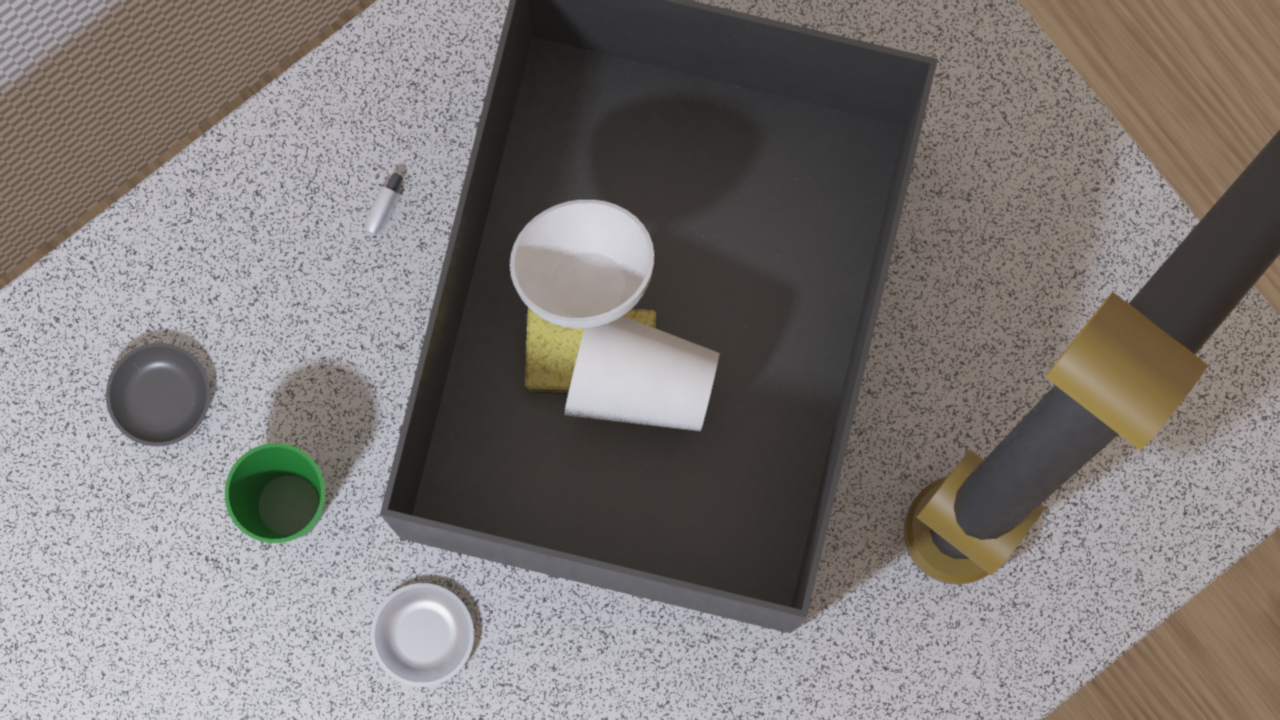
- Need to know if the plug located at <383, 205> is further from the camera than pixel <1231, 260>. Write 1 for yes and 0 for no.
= 1
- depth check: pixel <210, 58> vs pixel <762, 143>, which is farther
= pixel <210, 58>
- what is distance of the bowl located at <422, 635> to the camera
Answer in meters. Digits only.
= 2.50
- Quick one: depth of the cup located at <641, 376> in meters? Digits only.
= 2.42
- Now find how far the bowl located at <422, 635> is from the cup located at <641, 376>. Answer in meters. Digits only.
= 0.27
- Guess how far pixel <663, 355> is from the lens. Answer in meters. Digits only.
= 2.42
